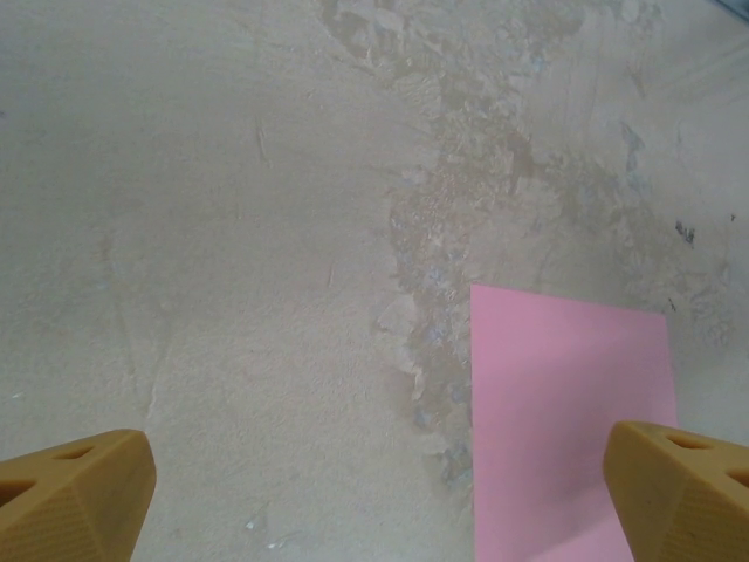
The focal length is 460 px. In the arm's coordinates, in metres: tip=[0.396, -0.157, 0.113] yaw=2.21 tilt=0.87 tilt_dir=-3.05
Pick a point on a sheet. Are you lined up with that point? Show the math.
Sheet: at (567, 404)
Going straight down, the gripper lands at: (242, 421)
Error right in the image ≈ 0.191 m
Error up in the image ≈ 0.005 m
Image right, in the arm's axes = (cos(yaw), sin(yaw)) = (cos(2.21), sin(2.21)) = (-0.597, 0.803)
Image up, in the arm's axes = (-sin(yaw), cos(yaw)) = (-0.803, -0.597)
Move = error right × image right + error up × image up = 0.191 × (-0.597, 0.803) + 0.005 × (-0.803, -0.597) = (-0.118, 0.150) m
Target = tip + move = (0.396, -0.157) + (-0.118, 0.150) = (0.278, -0.007) m
Length of the move = √((-0.118)² + 0.150²) = 0.191 m
Lined up (within 0.02 m)? 0.191 ≥ 0.02, so no
